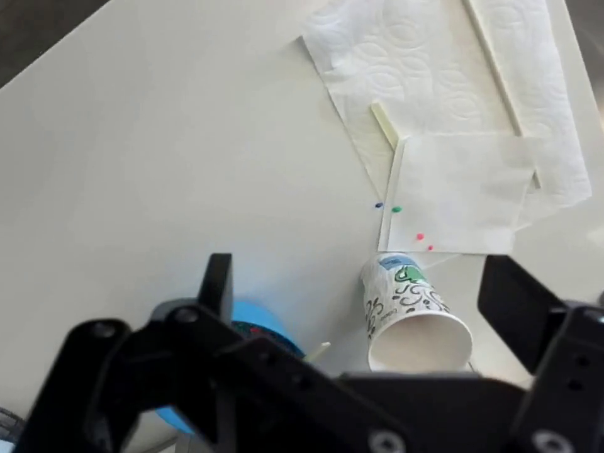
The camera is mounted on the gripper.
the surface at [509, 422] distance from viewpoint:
8 centimeters
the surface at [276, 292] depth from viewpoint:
49 centimeters
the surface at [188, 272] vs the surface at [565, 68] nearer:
the surface at [565, 68]
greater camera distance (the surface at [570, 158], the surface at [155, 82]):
the surface at [570, 158]
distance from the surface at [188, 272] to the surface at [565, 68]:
39 centimeters
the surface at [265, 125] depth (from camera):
40 centimeters
